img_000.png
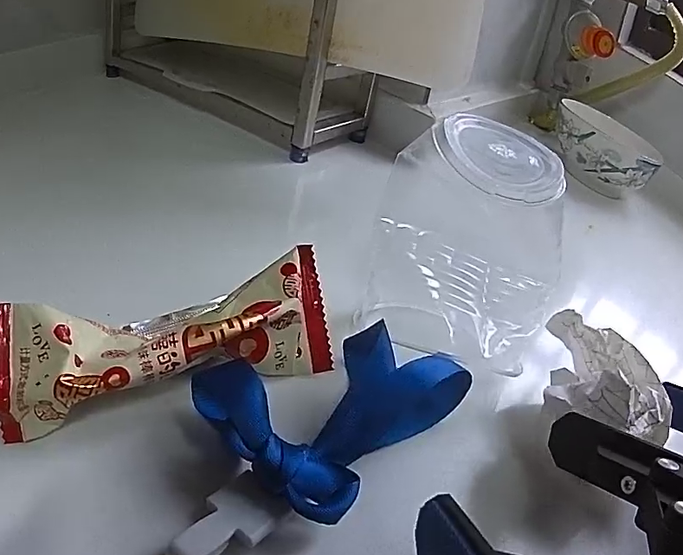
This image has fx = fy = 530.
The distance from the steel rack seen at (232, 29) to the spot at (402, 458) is 295 mm.
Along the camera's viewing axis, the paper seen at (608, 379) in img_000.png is 178 mm out.
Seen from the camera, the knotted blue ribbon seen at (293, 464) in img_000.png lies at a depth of 145 mm.
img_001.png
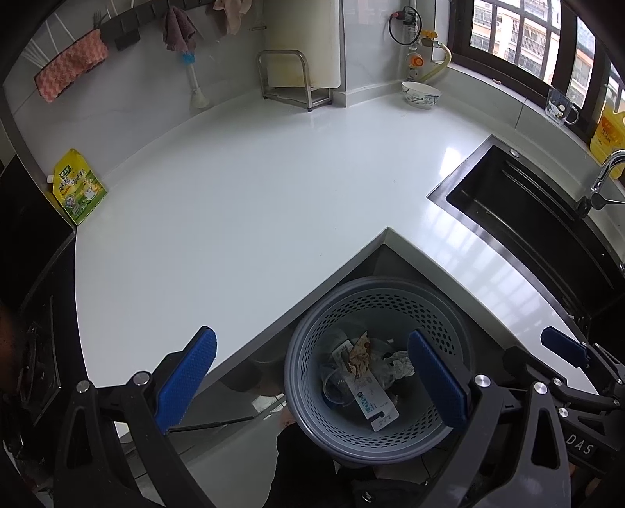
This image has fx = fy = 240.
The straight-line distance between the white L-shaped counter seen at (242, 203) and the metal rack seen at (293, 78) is 403 mm.
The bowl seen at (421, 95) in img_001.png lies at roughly 473 mm from the camera.
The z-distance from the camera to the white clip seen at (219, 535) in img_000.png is 131 mm.
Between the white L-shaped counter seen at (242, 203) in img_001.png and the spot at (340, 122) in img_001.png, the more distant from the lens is the spot at (340, 122) in img_001.png.
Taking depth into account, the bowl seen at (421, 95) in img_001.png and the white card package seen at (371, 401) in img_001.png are 724 mm apart.
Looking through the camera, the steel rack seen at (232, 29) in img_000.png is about 333 mm away.
